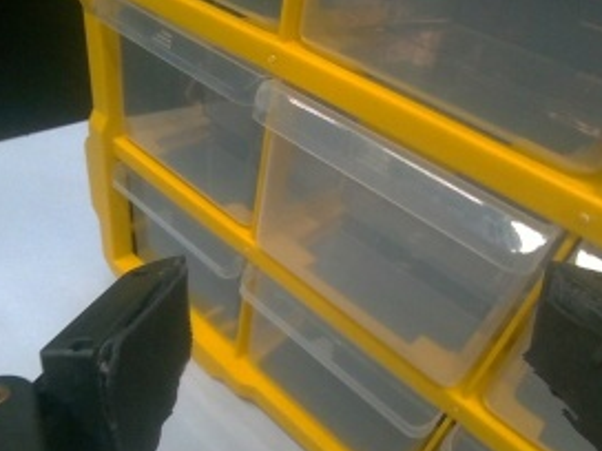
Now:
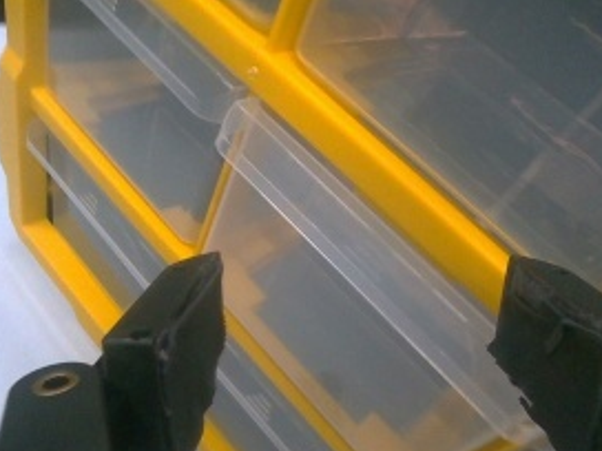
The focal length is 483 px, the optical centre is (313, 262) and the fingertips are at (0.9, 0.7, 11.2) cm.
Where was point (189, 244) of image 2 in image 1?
[246, 226]
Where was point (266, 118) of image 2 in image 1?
[288, 89]
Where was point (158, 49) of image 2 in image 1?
[203, 68]
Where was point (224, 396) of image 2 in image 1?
[288, 347]
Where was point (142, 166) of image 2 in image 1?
[203, 174]
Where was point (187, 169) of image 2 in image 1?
[239, 179]
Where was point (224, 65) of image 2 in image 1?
[251, 61]
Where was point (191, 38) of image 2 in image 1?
[225, 52]
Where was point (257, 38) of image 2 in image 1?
[270, 35]
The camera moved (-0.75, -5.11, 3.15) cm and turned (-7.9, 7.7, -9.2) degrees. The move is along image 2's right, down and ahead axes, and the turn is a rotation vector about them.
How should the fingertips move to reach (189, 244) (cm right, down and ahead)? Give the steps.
Match in image 1: (246, 226)
Lens distortion: small
With the camera's turn undone = (246, 226) rotated by (7.9, -7.7, 9.2) degrees = (189, 140)
Shift in y = 140 - 244 = -104 px
Pixels from centre = 140 - 262 = -122 px
Depth = (focal length × move down - pixels from centre × move ahead) / shift = (483 × (-5.11) - (-122) × 3.15) / (-104) = (-2468.13 - (-384.3)) / (-104) = -2083.83 / (-104) = 20.0 cm
Right of the camera = (x - centre x) × depth / focal length = (189 - 313) × 20.0 / 483 = -5.1 cm
Down from the camera = (y - centre y) × depth / focal length = (244 - 262) × 20.0 / 483 = -0.7 cm
From the fingertips = (right, down, depth) - fingertips = (-5.1, -0.7, 20.0) - (0.9, 0.7, 11.2) = (-6.0, -1.4, 8.8) cm
Would closing now pinch that exact spot? no
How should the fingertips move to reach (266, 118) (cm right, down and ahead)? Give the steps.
Match in image 1: (288, 89)
Lens distortion: small
With the camera's turn undone = (288, 89) rotated by (7.9, -7.7, 9.2) degrees = (255, -1)
Shift in y = -1 - 118 = -119 px
Pixels from centre = -1 - 262 = -263 px
Depth = (focal length × move down - pixels from centre × move ahead) / shift = (483 × (-5.11) - (-263) × 3.15) / (-119) = (-2468.13 - (-828.45)) / (-119) = -1639.68 / (-119) = 13.8 cm
Right of the camera = (x - centre x) × depth / focal length = (266 - 313) × 13.8 / 483 = -1.3 cm
Down from the camera = (y - centre y) × depth / focal length = (118 - 262) × 13.8 / 483 = -4.1 cm
From the fingertips = (right, down, depth) - fingertips = (-1.3, -4.1, 13.8) - (0.9, 0.7, 11.2) = (-2.2, -4.8, 2.6) cm
Would closing now pinch that exact spot? no
